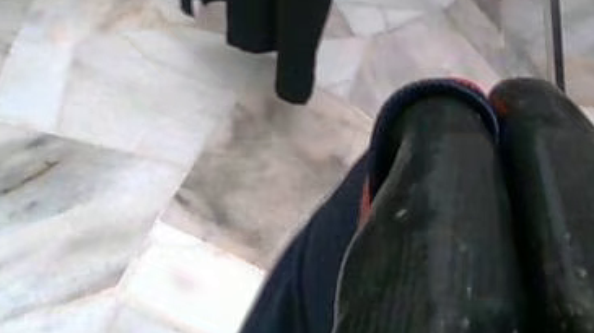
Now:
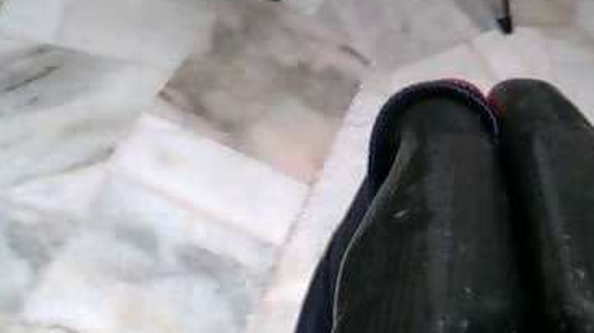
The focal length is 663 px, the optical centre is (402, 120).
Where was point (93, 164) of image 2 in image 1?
[100, 291]
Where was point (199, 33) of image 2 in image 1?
[217, 118]
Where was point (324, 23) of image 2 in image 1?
[357, 104]
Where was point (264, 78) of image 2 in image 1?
[292, 175]
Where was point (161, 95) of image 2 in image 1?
[177, 198]
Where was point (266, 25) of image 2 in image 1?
[292, 108]
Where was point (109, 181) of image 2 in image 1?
[119, 313]
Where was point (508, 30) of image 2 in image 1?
hidden
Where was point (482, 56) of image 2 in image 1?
hidden
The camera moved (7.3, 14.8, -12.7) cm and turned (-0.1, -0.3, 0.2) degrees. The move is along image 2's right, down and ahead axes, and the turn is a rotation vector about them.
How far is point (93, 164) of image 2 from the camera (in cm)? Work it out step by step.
In image 1: (100, 291)
Lens distortion: small
Corrected for the turn = (100, 291) rotated by (0.1, 0.3, -0.2) degrees = (105, 290)
Shift in y = 290 - 164 = 126 px
Pixels from centre = 290 - 120 = 170 px
Depth = (focal length × move down - pixels from centre × move ahead) / shift = (663 × 14.8 - 170 × (-12.7)) / 126 = (9812.4 - (-2159)) / 126 = 11971.4 / 126 = 95.0 cm
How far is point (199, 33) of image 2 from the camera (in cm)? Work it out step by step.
In image 1: (217, 118)
Lens distortion: small
Corrected for the turn = (217, 118) rotated by (0.1, 0.3, -0.2) degrees = (221, 117)
Shift in y = 117 - 33 = 84 px
Pixels from centre = 117 - 120 = -3 px
Depth = (focal length × move down - pixels from centre × move ahead) / shift = (663 × 14.8 - (-3) × (-12.7)) / 84 = (9812.4 - 38.1) / 84 = 9774.3 / 84 = 116.4 cm
